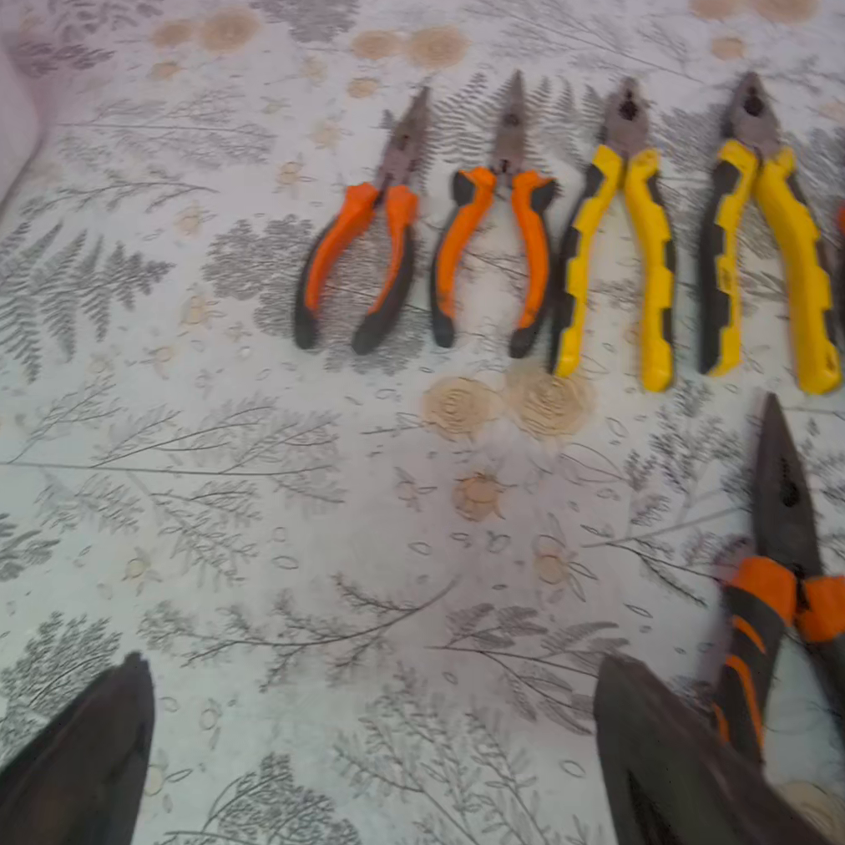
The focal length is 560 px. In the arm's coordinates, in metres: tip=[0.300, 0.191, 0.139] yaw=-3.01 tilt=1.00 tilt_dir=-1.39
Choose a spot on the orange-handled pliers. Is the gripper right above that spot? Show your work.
Orange-handled pliers: at (403, 154)
Spot straight below the gripper: (396, 722)
Error right in the picture ≈ 0.010 m
Error up in the picture ≈ 0.249 m
Picture right, in the arm's axes = (cos(yaw), sin(yaw)) = (cos(-3.01), sin(-3.01)) = (-0.991, -0.131)
Picture up, in the arm's axes = (-sin(yaw), cos(yaw)) = (0.131, -0.991)
Move = error right × picture right + error up × picture up = 0.010 × (-0.991, -0.131) + 0.249 × (0.131, -0.991) = (0.023, -0.248) m
New position = tip + move = (0.300, 0.191) + (0.023, -0.248) = (0.323, -0.057) m
Length of the move = √(0.023² + (-0.248)²) = 0.249 m
Lined up (within 0.02 m)? 0.249 ≥ 0.02, so no
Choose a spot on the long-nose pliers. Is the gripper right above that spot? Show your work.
Long-nose pliers: at (754, 161)
Spot straight below the gripper: (396, 722)
Error right in the picture ≈ 0.183 m
Error up in the picture ≈ 0.225 m
Picture right, in the arm's axes = (cos(yaw), sin(yaw)) = (cos(-3.01), sin(-3.01)) = (-0.991, -0.131)
Picture up, in the arm's axes = (-sin(yaw), cos(yaw)) = (0.131, -0.991)
Move = error right × picture right + error up × picture up = 0.183 × (-0.991, -0.131) + 0.225 × (0.131, -0.991) = (-0.152, -0.247) m
New position = tip + move = (0.300, 0.191) + (-0.152, -0.247) = (0.148, -0.056) m
Length of the move = √((-0.152)² + (-0.247)²) = 0.290 m
Lined up (within 0.02 m)? 0.290 ≥ 0.02, so no
